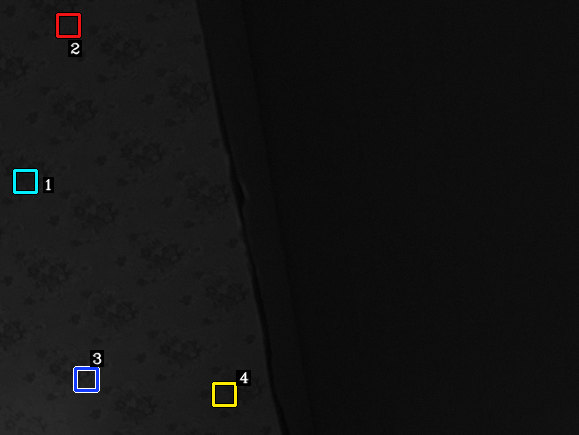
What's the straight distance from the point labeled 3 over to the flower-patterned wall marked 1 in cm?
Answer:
23.6
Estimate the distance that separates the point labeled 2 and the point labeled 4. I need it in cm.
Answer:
45.2
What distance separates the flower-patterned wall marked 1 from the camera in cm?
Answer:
65.1
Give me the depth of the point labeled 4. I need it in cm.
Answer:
67.6
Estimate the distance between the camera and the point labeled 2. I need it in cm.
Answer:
64.4
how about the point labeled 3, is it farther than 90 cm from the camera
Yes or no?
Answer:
no
